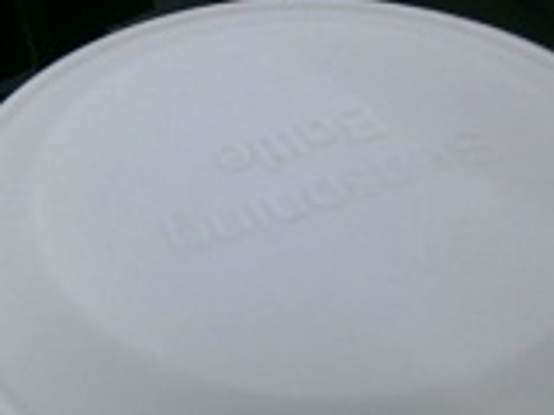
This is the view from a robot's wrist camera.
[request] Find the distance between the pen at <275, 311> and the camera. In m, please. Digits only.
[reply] Not in the image
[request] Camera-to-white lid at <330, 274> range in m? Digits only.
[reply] 0.070
